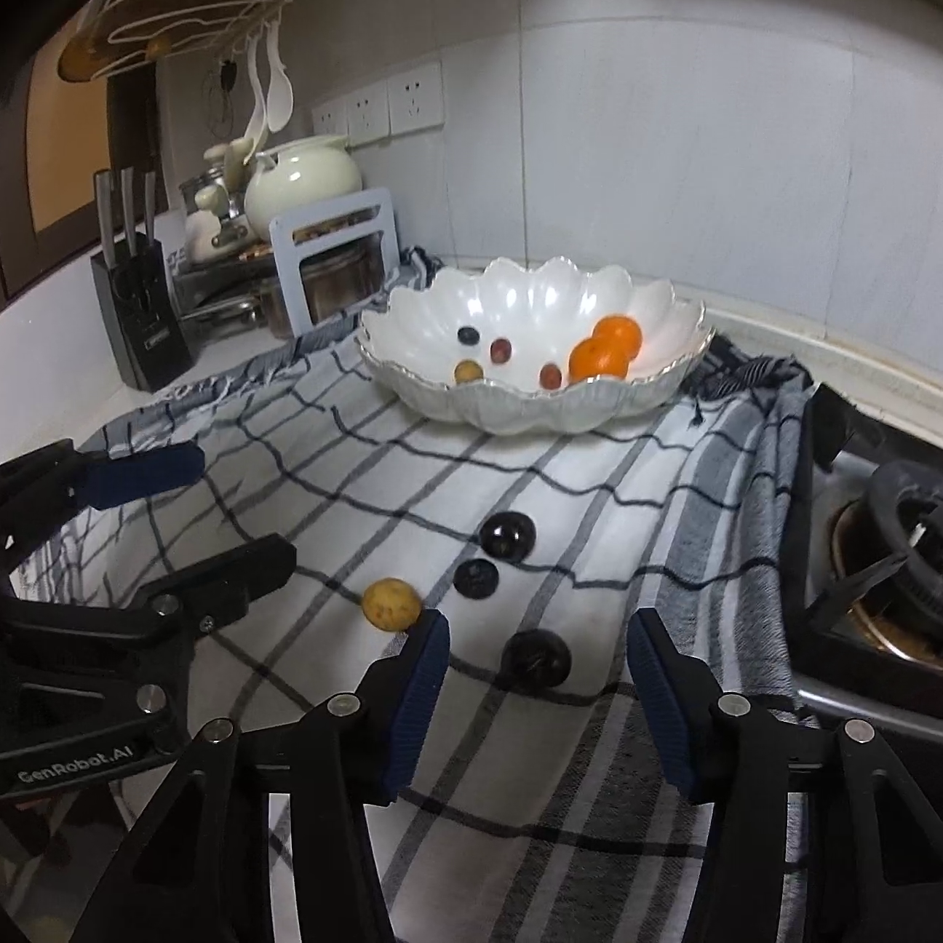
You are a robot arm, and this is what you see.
Out of the white scalloped bowl seen at (549, 307) and the dark round fruit seen at (508, 534), closest to the camera is the dark round fruit.
Width-wise, the dark round fruit seen at (508, 534) comes in at 2.8 centimeters.
